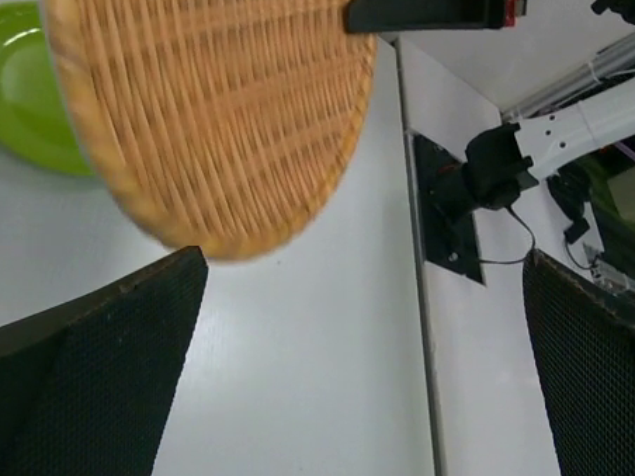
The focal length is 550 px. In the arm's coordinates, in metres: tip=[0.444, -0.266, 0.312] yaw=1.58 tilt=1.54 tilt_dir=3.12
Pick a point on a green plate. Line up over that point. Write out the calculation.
Green plate: at (3, 62)
Spot straight below the gripper: (38, 440)
Error right in the picture: about -0.112 m
Error up in the picture: about 0.232 m
Picture right, in the arm's axes = (cos(yaw), sin(yaw)) = (cos(1.58), sin(1.58)) = (-0.009, 1.000)
Picture up, in the arm's axes = (-sin(yaw), cos(yaw)) = (-1.000, -0.009)
Move = error right * picture right + error up * picture up = -0.112 * (-0.009, 1.000) + 0.232 * (-1.000, -0.009) = (-0.231, -0.114) m
New position = tip + move = (0.444, -0.266) + (-0.231, -0.114) = (0.213, -0.380) m
Distance to move = sqrt((-0.231)^2 + (-0.114)^2) = 0.258 m
Lined up before moving (within 0.02 m)? 0.258 >= 0.02, so no
